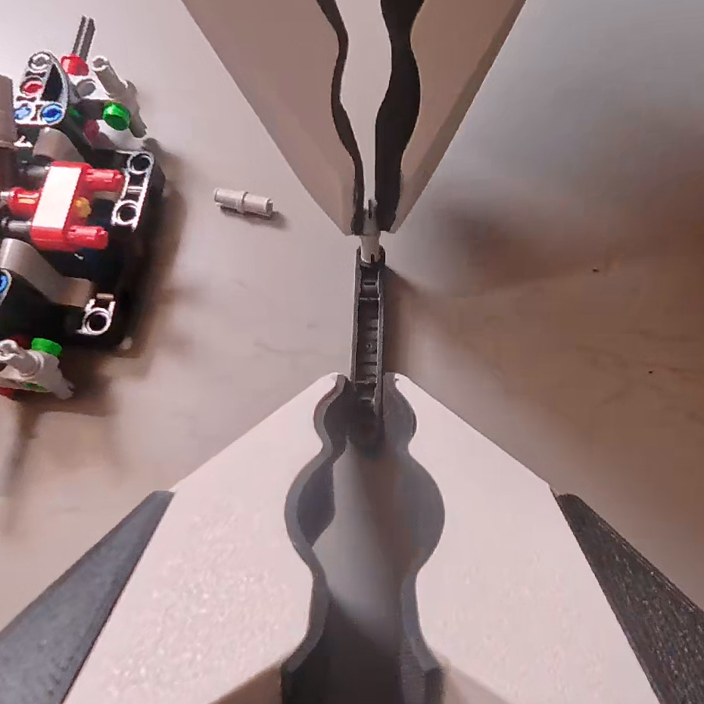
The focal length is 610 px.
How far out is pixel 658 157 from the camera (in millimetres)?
180

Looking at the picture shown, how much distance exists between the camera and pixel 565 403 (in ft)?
0.496

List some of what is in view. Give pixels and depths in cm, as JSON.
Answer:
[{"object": "thin black lego beam", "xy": [369, 317], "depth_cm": 16.1}, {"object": "loose grey pin", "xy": [243, 200], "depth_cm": 17.7}]

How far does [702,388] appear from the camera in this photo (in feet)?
0.493

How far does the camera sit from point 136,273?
171 mm

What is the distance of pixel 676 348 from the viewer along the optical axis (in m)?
0.155

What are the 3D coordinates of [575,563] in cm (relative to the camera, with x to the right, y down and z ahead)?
(3.1, 2.9, 7.9)

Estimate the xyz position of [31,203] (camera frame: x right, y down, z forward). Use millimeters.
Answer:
(-77, -34, 156)

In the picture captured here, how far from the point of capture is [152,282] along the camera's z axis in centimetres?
17.4

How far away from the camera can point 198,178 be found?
0.187 metres

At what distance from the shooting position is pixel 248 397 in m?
0.158
